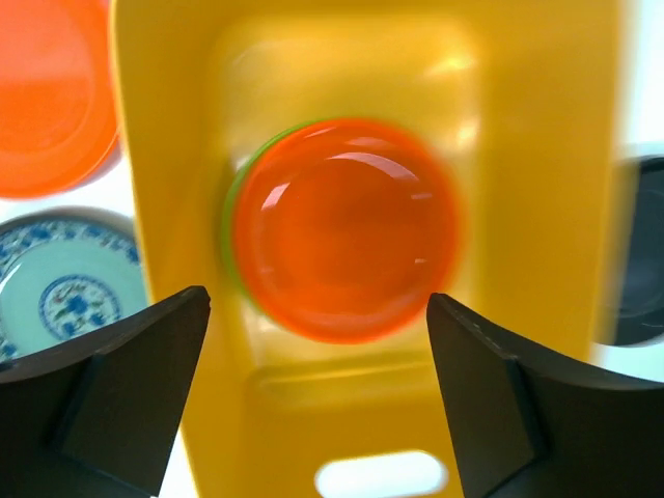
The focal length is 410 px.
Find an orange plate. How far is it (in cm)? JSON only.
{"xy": [344, 239], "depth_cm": 27.5}
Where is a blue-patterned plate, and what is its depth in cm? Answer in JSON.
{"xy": [70, 270], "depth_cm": 27.6}
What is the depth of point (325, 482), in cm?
26.2
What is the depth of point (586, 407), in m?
0.055
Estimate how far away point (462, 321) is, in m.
0.110
